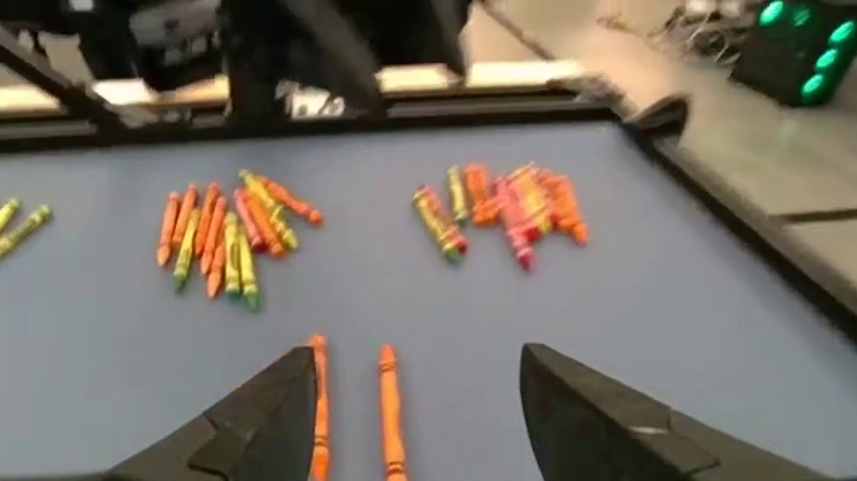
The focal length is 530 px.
Prompt: To centre the yellow-green crayon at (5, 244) in the photo, should the camera be panned left or right? Format: JSON
Response: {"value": "left"}

Prompt: If you stood in front of the camera looking at it, would the yellow-green crayon be on your right? Format: JSON
Response: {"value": "yes"}

